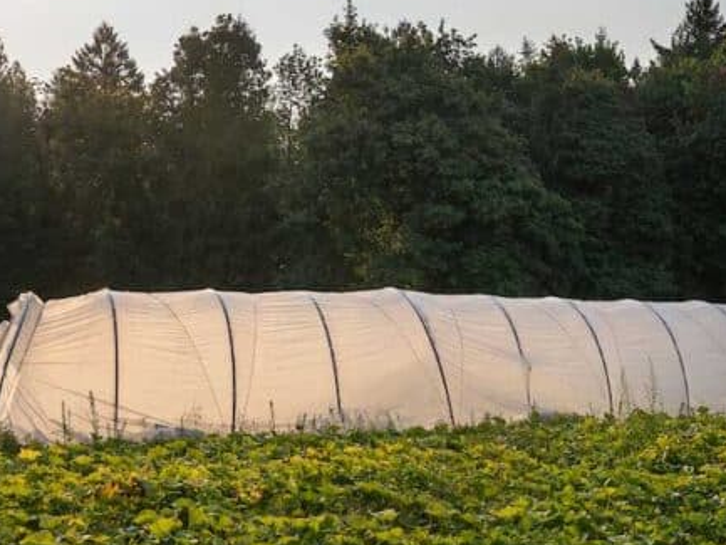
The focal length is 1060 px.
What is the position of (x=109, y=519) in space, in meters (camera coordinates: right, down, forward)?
(-1.25, 1.23, 5.32)

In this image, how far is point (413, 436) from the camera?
890cm

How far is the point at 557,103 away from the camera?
2797cm

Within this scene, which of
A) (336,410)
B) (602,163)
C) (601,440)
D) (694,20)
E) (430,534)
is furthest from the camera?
(694,20)

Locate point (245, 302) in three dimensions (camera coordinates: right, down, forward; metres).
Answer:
(-1.29, 0.34, 11.90)

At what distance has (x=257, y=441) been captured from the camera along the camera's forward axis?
850 cm

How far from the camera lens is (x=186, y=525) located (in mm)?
5167

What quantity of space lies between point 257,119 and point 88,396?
21628mm

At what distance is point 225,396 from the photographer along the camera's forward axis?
10.7m

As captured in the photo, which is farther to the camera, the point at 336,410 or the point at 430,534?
the point at 336,410

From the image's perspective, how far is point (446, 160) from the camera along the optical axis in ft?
75.1

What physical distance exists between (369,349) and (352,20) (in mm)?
17333

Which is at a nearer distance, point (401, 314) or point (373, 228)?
point (401, 314)

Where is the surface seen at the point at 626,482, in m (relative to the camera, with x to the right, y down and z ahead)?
(1.49, 1.18, 5.82)

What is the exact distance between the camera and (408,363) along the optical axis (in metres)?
11.4

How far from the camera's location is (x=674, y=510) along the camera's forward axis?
16.9ft

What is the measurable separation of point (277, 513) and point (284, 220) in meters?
20.6

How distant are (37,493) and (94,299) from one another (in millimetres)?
5937

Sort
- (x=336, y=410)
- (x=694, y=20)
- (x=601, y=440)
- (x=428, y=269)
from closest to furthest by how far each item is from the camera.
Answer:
1. (x=601, y=440)
2. (x=336, y=410)
3. (x=428, y=269)
4. (x=694, y=20)

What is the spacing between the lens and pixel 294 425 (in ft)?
34.9

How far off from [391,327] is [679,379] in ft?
11.7

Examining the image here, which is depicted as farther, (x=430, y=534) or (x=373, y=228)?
(x=373, y=228)

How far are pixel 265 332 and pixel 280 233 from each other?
16900 millimetres
